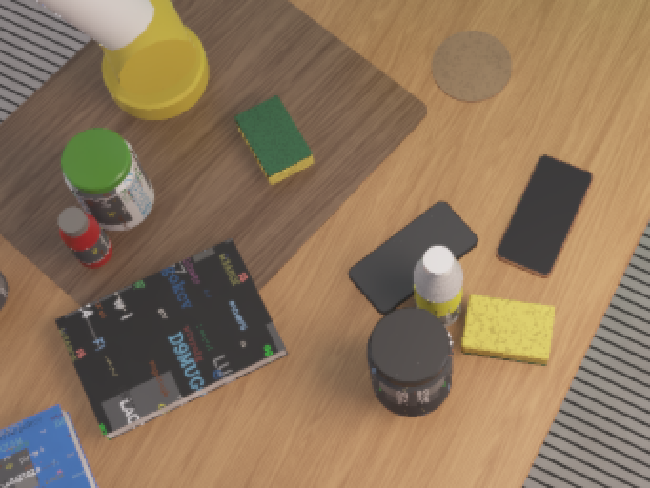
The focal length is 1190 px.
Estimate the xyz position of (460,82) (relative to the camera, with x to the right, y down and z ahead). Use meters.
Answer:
(0.162, -0.192, 1.428)

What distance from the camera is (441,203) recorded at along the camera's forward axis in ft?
4.48

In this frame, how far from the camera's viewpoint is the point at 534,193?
1.36 meters

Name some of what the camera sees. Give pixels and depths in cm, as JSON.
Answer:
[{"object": "bottle", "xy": [439, 284], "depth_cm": 121.2}, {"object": "phone", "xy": [403, 250], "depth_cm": 134.8}]

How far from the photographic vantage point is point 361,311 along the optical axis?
1.33 meters

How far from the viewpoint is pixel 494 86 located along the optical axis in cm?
142.2

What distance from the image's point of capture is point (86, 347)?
1319 mm

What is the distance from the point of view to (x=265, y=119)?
1.40 m

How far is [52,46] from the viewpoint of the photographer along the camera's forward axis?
250.6 cm

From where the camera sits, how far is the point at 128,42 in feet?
4.34
